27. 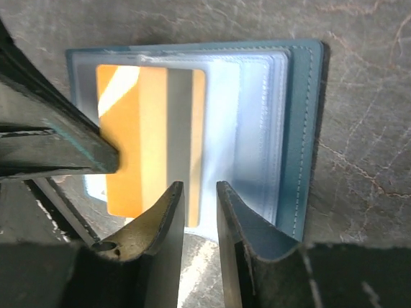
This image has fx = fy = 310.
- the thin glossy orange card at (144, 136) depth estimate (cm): 15.9
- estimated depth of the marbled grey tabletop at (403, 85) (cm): 11.4
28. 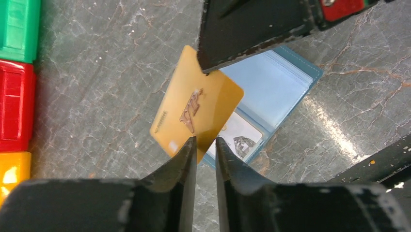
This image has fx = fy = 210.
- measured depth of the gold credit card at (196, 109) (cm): 14.2
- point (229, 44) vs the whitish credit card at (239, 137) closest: point (229, 44)
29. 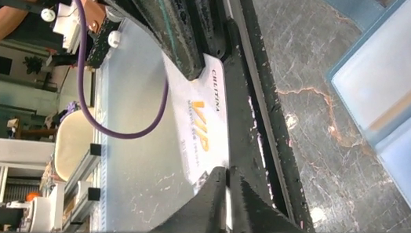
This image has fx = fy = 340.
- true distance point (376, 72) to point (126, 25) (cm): 68.4
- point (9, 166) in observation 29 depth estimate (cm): 344.4
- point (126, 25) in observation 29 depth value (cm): 81.1
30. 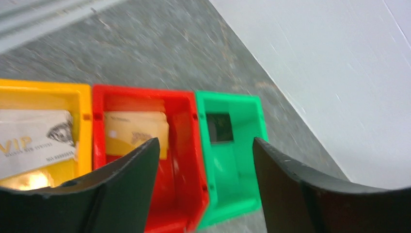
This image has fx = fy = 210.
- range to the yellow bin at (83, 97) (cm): 20.7
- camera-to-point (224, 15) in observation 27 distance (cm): 15.2
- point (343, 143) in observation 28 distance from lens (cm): 22.0
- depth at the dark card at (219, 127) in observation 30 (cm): 36.3
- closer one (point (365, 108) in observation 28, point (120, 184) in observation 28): point (120, 184) in observation 28
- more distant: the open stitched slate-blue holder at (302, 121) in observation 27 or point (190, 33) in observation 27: point (190, 33) in observation 27
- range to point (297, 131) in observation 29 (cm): 28.6
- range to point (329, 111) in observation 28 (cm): 22.3
